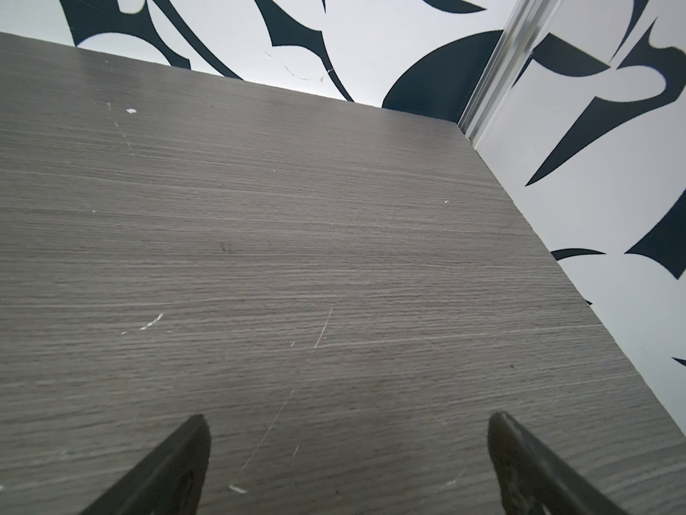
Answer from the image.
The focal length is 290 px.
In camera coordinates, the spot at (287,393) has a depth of 14.9 cm.
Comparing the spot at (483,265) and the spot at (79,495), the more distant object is the spot at (483,265).
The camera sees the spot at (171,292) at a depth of 17.1 cm.
